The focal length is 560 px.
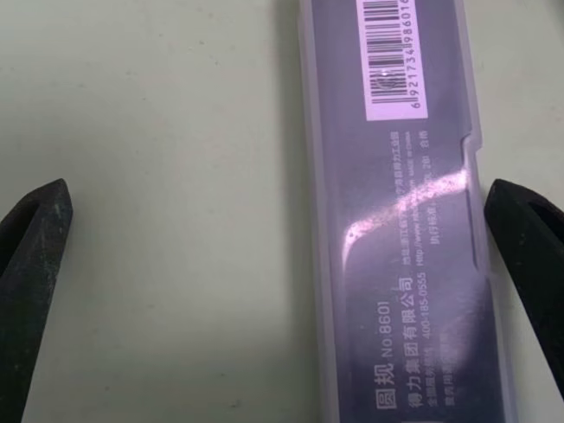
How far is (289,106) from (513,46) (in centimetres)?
5.9

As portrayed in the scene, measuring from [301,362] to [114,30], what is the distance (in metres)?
0.09

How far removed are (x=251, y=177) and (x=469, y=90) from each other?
0.168ft

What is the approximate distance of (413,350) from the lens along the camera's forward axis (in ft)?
0.36

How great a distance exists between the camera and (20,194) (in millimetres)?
127

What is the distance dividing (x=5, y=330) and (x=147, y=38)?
0.08 meters

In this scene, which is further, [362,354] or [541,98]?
[541,98]

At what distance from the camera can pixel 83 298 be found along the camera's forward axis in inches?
4.82

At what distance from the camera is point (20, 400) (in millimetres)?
86

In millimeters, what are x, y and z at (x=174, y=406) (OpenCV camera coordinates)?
(-24, 42, 119)

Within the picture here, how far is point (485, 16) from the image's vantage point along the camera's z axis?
0.15 meters

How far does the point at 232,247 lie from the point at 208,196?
13mm

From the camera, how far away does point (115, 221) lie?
12.7cm

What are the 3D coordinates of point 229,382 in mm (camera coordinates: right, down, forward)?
(-12, 37, 121)

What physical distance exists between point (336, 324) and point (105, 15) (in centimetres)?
9.6

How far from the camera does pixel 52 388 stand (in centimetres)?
11.8

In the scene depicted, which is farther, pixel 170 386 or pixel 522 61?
pixel 522 61

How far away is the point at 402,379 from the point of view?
110 mm

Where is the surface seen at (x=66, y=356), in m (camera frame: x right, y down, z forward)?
(-0.048, 0.032, 0.119)

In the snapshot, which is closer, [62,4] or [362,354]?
[362,354]

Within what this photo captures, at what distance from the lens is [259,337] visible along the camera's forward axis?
124 mm
